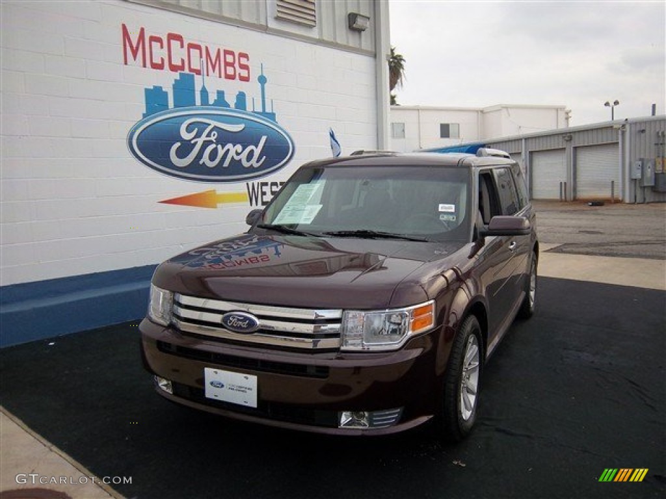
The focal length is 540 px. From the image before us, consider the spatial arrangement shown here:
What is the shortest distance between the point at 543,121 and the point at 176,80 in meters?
40.7

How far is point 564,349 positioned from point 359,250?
2.72 m

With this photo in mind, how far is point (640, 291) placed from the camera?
721cm

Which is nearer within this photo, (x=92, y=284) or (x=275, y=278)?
(x=275, y=278)

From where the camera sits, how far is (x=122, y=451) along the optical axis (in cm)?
315

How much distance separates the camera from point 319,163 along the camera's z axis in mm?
4539

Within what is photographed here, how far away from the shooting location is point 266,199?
764 cm

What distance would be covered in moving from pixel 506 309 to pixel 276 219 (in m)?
2.04

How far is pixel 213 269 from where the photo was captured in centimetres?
299

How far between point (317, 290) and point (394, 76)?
136 ft

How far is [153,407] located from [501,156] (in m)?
4.09

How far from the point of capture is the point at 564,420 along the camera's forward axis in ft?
11.5

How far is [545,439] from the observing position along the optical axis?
128 inches

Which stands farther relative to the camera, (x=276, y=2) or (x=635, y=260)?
(x=635, y=260)

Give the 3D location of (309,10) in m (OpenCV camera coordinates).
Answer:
(-0.34, -3.57, 7.98)

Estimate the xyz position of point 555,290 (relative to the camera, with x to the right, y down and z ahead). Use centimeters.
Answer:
(306, 57, 736)

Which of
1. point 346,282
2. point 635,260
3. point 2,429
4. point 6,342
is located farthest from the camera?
point 635,260

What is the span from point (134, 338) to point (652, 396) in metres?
4.50

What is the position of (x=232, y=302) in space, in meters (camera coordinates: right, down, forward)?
(-0.52, 0.27, 2.75)

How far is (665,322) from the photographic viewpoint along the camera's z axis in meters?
5.75

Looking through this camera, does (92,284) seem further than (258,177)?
No

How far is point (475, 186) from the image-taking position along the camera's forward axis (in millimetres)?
3873

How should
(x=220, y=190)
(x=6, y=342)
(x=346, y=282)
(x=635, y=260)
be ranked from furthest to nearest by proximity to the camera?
(x=635, y=260), (x=220, y=190), (x=6, y=342), (x=346, y=282)
